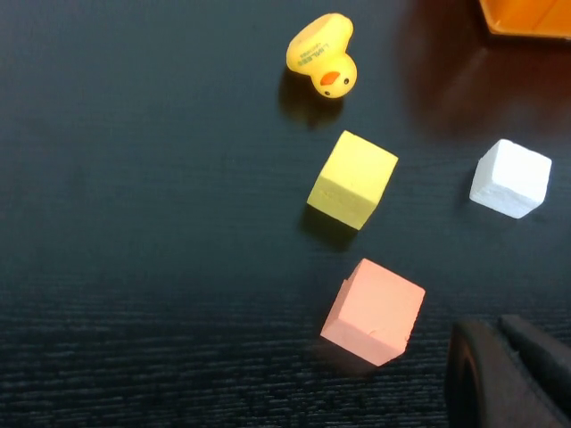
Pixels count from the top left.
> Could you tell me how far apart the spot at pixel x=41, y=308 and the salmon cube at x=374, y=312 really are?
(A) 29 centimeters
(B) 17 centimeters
B
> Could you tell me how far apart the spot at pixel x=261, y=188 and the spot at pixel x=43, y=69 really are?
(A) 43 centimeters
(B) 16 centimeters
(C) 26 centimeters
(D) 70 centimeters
B
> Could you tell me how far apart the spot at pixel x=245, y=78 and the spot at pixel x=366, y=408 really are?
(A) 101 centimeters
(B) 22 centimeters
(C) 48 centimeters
B
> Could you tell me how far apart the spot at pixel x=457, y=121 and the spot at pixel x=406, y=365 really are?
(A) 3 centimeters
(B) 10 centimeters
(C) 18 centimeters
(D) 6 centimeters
C
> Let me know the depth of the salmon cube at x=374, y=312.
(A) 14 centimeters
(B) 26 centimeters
B
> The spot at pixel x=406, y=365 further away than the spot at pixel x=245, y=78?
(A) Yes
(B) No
B
